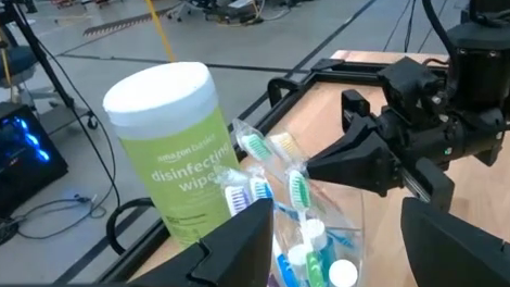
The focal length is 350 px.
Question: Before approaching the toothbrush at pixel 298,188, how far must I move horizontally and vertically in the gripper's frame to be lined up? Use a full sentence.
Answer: The alignment correction needed for the toothbrush at pixel 298,188 in the tool frame is 1.4 cm left and 6.2 cm down.

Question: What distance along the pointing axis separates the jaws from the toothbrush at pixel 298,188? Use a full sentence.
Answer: Along the gripper's pointing direction, the toothbrush at pixel 298,188 lies ahead of the fingertips by 13.9 cm.

